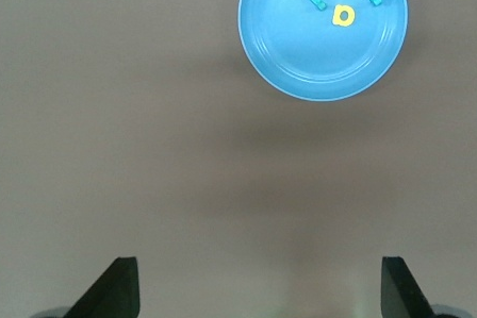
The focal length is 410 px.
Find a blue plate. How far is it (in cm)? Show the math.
Pixel: (323, 14)
Edge pixels: (239, 15), (407, 15)
Span in pixels = 407 - 239 = 168 px
True span ≈ 19.6 cm
Depth = focal length * true span / span in pixels = 410 * 19.6 / 168 = 47.8 cm
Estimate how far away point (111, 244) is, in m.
0.63
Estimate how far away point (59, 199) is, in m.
0.61
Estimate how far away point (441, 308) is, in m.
0.65
